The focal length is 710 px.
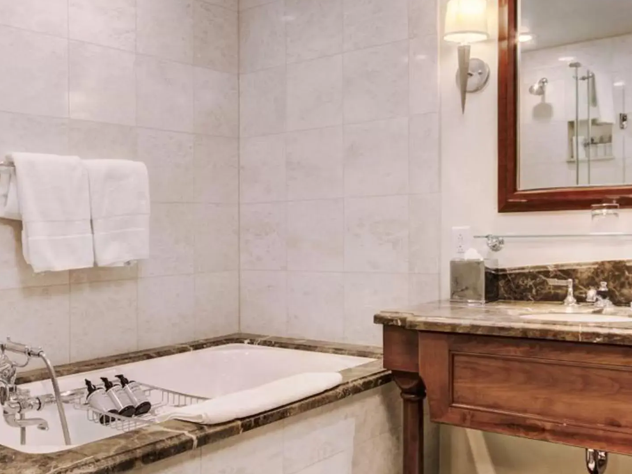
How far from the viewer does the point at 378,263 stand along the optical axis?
2.71 metres

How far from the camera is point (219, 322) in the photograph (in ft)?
10.2

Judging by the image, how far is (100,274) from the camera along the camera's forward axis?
2658mm

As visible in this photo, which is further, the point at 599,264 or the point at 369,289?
the point at 369,289

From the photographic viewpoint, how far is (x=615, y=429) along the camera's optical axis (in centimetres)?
165

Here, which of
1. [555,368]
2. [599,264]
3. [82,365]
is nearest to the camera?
[555,368]

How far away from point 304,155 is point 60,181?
3.22 feet

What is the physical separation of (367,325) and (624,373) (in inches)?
49.5

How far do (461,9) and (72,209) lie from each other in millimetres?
1491

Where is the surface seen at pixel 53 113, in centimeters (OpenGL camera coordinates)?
(-93, 44, -252)

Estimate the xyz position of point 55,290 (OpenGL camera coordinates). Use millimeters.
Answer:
(-911, -181, -2534)

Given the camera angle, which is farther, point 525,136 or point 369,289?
point 369,289

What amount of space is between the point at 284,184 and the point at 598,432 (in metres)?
1.71

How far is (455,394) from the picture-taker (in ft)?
6.35

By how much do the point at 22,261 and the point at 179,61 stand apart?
40.7 inches

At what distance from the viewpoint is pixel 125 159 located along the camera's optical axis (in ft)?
8.88

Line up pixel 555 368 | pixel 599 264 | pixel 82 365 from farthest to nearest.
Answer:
pixel 82 365
pixel 599 264
pixel 555 368

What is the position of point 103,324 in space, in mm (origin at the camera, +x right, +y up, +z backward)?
(-783, -318, -2671)

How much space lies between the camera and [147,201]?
268 centimetres

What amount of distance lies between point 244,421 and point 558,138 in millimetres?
1327

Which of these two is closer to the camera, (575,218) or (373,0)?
(575,218)

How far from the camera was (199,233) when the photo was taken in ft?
9.90

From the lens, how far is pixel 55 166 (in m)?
2.41
